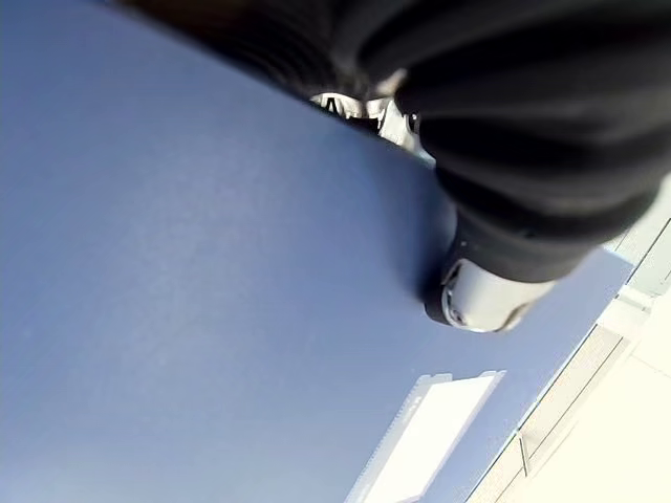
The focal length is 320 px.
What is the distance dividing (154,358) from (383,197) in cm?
6.6

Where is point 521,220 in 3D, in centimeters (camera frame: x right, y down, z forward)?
(3.8, -0.8, 6.9)

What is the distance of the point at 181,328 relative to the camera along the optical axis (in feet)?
0.241

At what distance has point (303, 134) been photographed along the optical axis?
70 millimetres

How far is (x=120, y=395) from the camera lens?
0.234ft

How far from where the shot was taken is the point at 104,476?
0.252ft

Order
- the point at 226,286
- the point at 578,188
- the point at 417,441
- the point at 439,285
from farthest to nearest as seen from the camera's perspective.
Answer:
the point at 417,441 → the point at 439,285 → the point at 226,286 → the point at 578,188

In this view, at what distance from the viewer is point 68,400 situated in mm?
67

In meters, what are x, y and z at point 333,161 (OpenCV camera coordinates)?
(-0.003, -0.023, 0.074)

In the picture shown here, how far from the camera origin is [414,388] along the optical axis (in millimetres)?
115

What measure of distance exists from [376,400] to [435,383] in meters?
0.025

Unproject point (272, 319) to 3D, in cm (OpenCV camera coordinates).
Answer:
(-1.9, 1.5, 8.2)

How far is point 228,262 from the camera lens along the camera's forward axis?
0.076 meters

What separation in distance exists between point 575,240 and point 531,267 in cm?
1.0

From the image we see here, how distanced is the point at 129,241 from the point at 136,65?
3.9cm

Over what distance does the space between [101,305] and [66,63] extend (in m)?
0.049

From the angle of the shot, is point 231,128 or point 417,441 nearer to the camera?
point 231,128

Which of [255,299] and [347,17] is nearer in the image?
[347,17]

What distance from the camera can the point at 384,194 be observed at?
0.082m

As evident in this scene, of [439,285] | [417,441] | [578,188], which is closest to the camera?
[578,188]

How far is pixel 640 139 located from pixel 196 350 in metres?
0.091

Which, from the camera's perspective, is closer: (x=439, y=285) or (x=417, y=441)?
(x=439, y=285)

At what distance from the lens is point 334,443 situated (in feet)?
0.356
